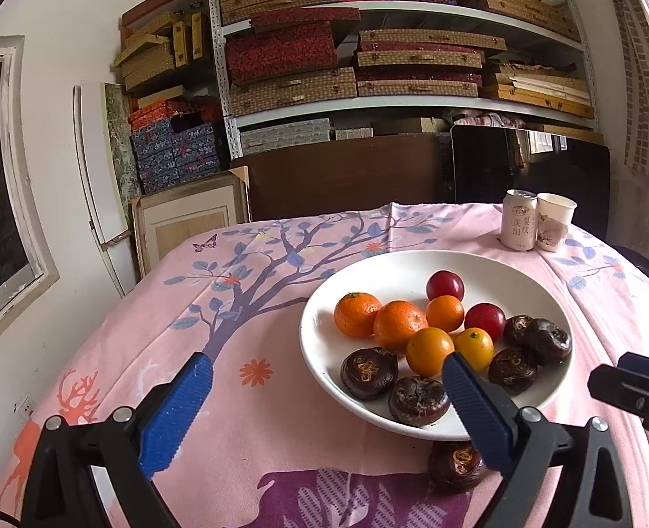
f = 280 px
Say the depth of the point at (x=392, y=504). Answer: 12.4 cm.
Which of these is closer to the viewer: the point at (x=135, y=265) or the point at (x=185, y=278)? Answer: The point at (x=185, y=278).
Which of the point at (x=261, y=167) and the point at (x=438, y=451) is the camera farther from? Answer: The point at (x=261, y=167).
